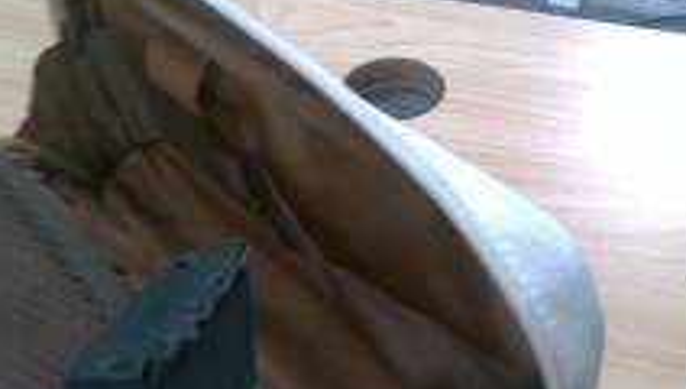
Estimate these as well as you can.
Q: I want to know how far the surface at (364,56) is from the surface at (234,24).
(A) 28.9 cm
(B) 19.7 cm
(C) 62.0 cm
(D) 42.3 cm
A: B
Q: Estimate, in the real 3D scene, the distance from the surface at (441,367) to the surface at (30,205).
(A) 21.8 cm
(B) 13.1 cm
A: B
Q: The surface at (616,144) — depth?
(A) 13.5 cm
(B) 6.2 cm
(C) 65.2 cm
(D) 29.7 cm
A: D
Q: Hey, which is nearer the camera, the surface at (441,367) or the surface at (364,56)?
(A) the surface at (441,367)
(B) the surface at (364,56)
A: A
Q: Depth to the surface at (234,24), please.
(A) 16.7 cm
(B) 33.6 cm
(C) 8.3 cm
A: A
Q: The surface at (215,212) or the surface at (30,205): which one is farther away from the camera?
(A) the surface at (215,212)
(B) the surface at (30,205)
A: A
